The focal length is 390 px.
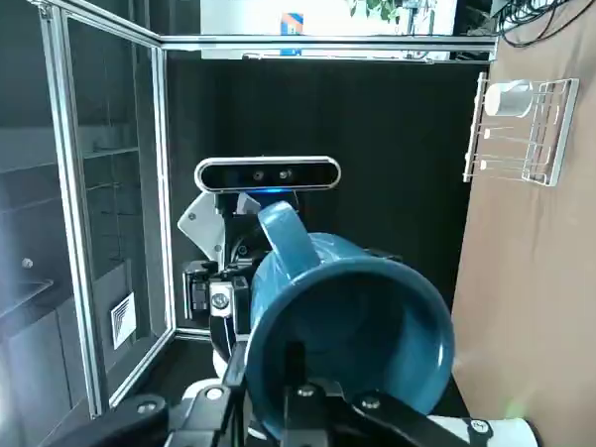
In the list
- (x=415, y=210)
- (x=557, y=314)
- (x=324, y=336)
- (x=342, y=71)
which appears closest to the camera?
(x=324, y=336)

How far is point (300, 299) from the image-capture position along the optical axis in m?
0.198

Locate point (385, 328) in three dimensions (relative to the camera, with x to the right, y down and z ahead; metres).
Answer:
(0.041, 0.050, 0.181)

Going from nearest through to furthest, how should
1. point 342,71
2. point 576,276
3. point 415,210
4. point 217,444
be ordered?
point 217,444
point 576,276
point 342,71
point 415,210

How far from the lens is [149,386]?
1.270m

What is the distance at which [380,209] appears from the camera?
141.9 centimetres

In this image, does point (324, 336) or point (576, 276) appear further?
point (576, 276)

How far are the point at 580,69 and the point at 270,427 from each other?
3.180ft

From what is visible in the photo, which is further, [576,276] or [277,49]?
[277,49]

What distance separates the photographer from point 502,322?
1061 mm

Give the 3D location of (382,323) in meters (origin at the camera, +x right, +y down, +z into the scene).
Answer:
(0.040, 0.048, 0.183)

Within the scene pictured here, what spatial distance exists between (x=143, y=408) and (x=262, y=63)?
4.537 ft

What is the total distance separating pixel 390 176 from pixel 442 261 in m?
0.380

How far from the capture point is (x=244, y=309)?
0.693ft

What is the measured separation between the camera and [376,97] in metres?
1.326

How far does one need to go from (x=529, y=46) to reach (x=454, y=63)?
0.287 m

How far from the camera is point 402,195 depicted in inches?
55.00

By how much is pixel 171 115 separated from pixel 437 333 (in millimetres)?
1436

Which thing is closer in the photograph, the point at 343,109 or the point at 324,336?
the point at 324,336

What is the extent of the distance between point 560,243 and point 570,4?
1.724ft

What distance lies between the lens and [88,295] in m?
1.016

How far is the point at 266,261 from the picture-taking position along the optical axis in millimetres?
190

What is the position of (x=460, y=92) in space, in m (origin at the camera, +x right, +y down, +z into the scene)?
(0.549, -0.443, 1.297)
